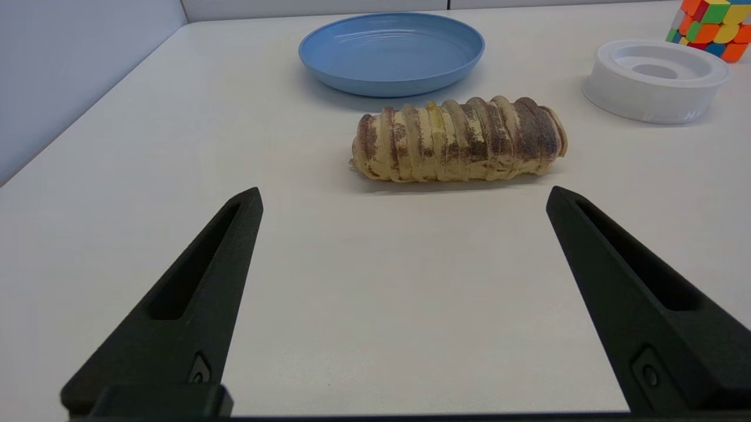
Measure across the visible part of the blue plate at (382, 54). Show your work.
Actual size ≈ 19.5 cm
Opposite edges: (299, 55), (481, 55)
Size in the image = 481 - 299 = 182 px
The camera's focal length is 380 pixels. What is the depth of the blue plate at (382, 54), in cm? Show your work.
Depth = focal length · actual size / size in the image = 380 · 19.5 / 182 = 40.7 cm
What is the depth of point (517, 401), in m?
0.16
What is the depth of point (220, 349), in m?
0.09
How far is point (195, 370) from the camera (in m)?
0.07
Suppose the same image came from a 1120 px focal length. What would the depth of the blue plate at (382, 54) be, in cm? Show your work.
Depth = focal length · actual size / size in the image = 1120 · 19.5 / 182 = 120.0 cm
